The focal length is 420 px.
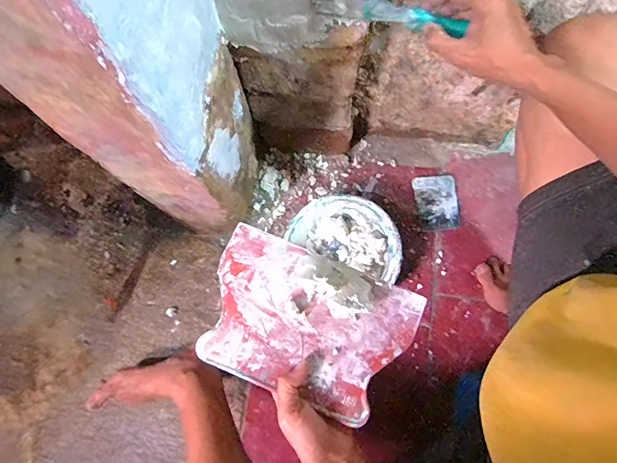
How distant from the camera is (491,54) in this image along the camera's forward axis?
15.84 inches

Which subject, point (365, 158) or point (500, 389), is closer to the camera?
point (500, 389)

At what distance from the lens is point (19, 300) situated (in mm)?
832

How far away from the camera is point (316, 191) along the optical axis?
2.609ft

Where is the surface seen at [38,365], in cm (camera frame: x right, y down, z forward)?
(-50.4, 25.0, 77.8)

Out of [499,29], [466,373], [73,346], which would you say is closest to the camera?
[499,29]

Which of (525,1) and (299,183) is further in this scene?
(299,183)

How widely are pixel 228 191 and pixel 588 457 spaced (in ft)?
1.73

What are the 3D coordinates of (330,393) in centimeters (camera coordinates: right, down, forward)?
(2.2, 15.7, 40.3)

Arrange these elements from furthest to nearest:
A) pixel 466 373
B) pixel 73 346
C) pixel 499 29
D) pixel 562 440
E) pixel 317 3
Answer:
pixel 73 346 > pixel 466 373 > pixel 317 3 > pixel 499 29 > pixel 562 440

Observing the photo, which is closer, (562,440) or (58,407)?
(562,440)

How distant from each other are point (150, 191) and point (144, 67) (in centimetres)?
27.9

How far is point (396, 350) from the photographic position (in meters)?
0.41

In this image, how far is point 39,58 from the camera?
0.31m

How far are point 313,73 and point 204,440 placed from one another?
1.687 ft

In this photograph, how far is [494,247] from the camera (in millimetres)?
757

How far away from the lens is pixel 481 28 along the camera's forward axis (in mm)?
403

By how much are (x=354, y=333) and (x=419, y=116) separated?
1.521 feet

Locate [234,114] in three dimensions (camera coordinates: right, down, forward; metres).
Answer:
(-0.110, -0.173, 0.616)

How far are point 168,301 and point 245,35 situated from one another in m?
0.48

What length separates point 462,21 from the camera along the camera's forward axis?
0.42m

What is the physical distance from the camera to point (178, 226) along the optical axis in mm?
800

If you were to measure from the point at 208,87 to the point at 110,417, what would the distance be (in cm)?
57.6
